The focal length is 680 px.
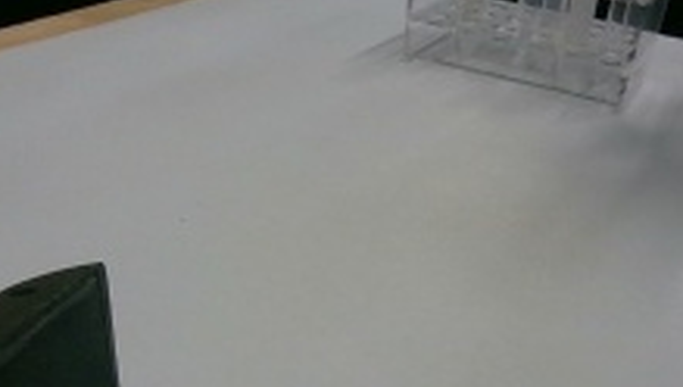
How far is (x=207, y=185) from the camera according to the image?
0.33 m

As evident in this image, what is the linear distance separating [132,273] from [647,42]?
34.4 centimetres

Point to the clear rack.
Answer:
(541, 7)

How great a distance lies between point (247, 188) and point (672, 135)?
0.827 ft

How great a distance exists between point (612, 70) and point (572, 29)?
36 mm

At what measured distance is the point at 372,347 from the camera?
0.23 m

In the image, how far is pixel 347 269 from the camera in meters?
0.27

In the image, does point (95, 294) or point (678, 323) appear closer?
point (95, 294)

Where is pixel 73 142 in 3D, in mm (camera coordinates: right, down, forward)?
(-138, -26, 364)

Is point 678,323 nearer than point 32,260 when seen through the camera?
Yes

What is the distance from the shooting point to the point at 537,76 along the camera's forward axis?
1.489ft

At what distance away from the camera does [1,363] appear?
6.7cm

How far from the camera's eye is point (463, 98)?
1.425 feet

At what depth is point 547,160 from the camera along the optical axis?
36.2 centimetres

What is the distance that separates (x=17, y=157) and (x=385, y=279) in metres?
0.20

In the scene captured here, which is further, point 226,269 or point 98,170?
point 98,170

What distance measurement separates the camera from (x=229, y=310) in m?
0.25

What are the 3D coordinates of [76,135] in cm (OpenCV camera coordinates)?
(-13.9, -2.9, 37.1)
